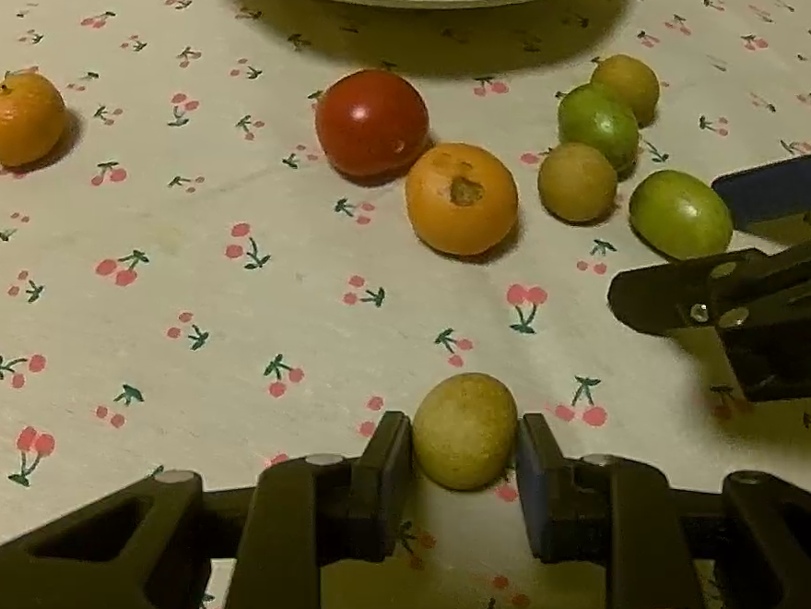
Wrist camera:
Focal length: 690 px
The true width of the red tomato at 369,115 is 1.4 inches.
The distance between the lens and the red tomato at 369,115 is 8.4 inches.
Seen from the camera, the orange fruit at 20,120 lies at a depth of 8.1 inches.
